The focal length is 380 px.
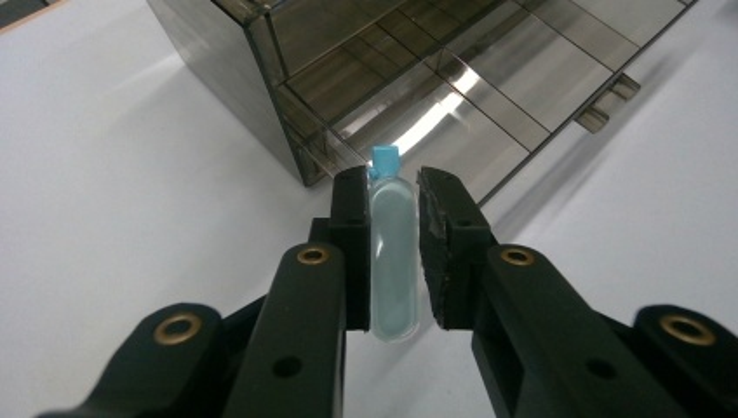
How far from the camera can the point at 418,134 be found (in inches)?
8.66

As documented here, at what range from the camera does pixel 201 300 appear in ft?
0.597

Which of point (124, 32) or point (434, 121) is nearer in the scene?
point (434, 121)

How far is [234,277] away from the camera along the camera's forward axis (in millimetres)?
187

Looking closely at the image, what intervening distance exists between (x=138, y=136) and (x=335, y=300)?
0.713ft

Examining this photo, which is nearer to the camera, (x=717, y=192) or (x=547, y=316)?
(x=547, y=316)

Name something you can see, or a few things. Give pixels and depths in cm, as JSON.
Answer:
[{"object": "pulled-out drawer", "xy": [453, 96], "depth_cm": 23.1}, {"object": "blue cap", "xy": [385, 161], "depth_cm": 10.7}, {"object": "small vial", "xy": [394, 253], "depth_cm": 10.0}]

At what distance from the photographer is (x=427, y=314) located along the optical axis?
176 millimetres

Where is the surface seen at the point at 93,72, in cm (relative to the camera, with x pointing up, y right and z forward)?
(9.2, -18.5, 25.1)

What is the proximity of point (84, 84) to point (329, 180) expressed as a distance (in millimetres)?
182

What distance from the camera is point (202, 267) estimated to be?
0.190 m

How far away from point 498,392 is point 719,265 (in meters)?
0.184

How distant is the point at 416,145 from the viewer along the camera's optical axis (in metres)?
0.217

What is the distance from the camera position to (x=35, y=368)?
0.170 meters

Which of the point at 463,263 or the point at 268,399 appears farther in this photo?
the point at 463,263

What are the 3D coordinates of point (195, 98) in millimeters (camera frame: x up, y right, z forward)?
(70, -110, 238)

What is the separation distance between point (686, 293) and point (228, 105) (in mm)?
259

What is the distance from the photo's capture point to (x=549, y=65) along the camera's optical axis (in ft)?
0.786
